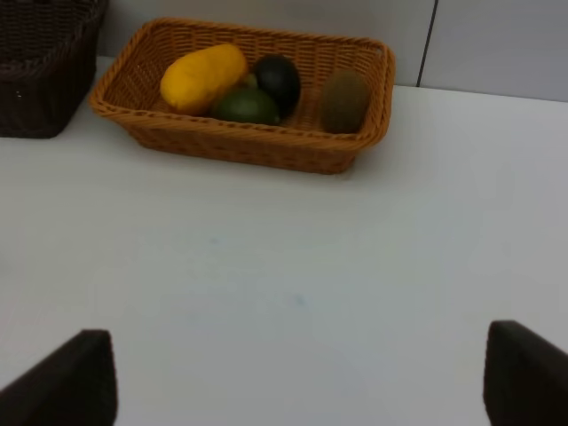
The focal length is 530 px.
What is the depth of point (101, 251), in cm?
48.2
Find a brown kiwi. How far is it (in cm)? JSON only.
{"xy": [346, 93], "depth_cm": 56.0}
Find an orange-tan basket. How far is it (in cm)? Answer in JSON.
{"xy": [125, 97], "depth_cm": 57.9}
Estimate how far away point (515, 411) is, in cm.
11.3
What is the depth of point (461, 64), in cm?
64.8
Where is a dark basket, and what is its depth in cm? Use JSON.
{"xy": [48, 35], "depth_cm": 67.4}
